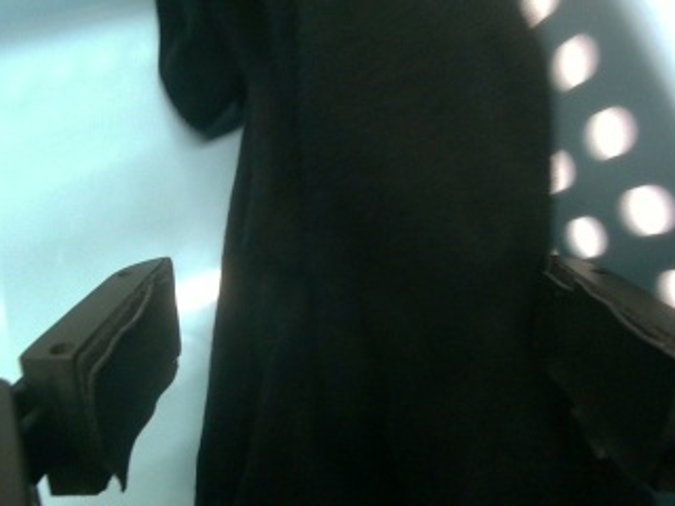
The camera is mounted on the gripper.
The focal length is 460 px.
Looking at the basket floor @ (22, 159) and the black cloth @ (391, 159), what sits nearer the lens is the black cloth.
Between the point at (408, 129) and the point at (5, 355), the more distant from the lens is the point at (5, 355).
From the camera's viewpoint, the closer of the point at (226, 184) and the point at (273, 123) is the point at (273, 123).
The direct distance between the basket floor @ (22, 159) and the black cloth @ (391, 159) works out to 13 centimetres.
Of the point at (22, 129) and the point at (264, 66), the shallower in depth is the point at (264, 66).
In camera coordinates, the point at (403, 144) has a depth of 9 centimetres.
